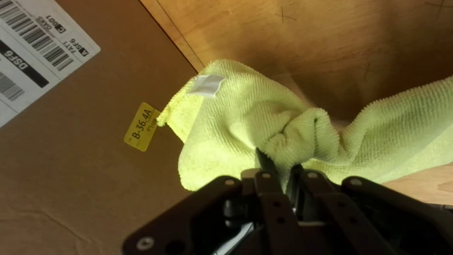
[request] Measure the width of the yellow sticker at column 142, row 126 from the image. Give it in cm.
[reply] 2.4 centimeters
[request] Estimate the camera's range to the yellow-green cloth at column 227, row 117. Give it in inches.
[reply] 6.9 inches
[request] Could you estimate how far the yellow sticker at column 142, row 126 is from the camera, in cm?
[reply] 25.5 centimeters
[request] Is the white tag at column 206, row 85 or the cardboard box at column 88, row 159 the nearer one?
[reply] the white tag
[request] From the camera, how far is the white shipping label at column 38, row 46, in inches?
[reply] 8.1 inches
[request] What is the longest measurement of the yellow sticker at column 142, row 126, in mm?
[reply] 46 millimeters
